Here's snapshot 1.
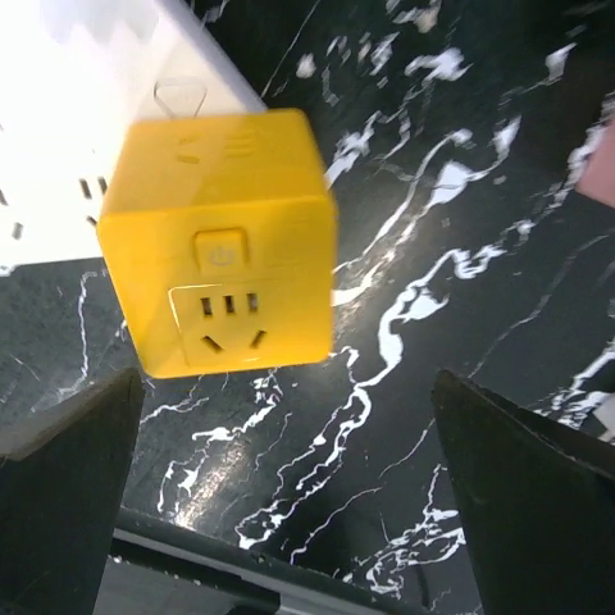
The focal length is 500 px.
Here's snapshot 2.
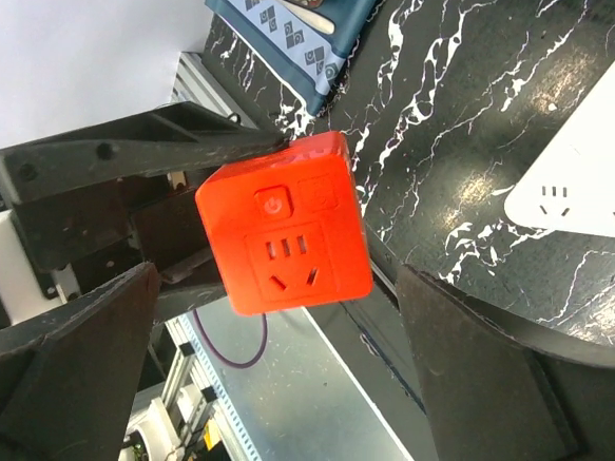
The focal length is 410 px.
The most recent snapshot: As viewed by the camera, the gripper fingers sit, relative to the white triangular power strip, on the left.
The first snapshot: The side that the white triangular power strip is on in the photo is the left.
